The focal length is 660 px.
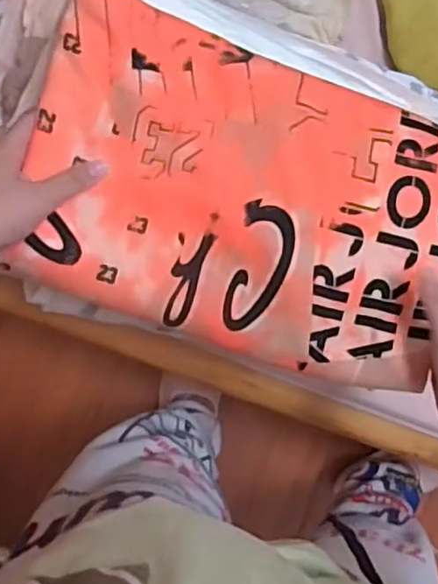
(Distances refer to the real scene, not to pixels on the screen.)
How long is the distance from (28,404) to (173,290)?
2.860 feet

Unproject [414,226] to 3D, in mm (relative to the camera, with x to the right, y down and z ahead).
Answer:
(177, -60, 572)

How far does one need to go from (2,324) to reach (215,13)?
0.87m

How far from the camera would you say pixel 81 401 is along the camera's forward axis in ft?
4.48

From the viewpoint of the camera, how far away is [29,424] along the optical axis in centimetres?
137.0

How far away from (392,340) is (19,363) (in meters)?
0.94

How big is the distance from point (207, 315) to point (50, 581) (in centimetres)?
28.4

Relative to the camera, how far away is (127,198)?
566 millimetres

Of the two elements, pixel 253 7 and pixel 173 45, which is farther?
pixel 253 7

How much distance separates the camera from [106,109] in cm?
54.6

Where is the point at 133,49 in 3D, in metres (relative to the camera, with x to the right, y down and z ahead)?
(-0.070, -0.203, 0.540)

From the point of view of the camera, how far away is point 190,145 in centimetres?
56.0

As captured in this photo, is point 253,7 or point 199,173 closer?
point 199,173

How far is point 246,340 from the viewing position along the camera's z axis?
60.0 cm

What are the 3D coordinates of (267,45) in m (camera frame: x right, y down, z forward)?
(0.047, -0.238, 0.612)

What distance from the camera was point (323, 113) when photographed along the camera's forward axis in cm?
56.7

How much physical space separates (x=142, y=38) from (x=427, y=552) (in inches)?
27.77

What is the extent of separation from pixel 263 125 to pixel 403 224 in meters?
0.15

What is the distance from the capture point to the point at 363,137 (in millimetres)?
570

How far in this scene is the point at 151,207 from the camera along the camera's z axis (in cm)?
57.2
